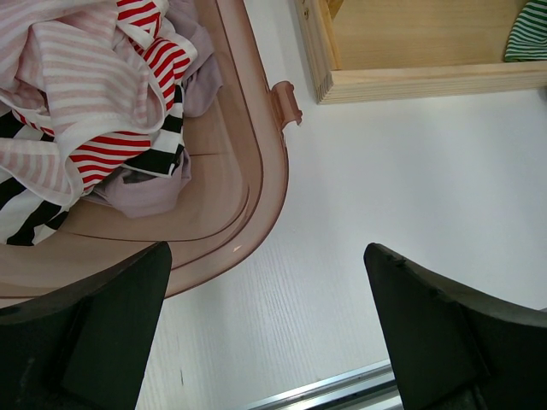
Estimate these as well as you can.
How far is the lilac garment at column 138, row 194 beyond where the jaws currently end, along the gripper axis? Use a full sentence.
Looking down the gripper's axis, the fingertips are behind the lilac garment at column 138, row 194 by 4.5 in.
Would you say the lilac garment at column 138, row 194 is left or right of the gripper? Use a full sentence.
With the gripper as reference, the lilac garment at column 138, row 194 sits to the left.
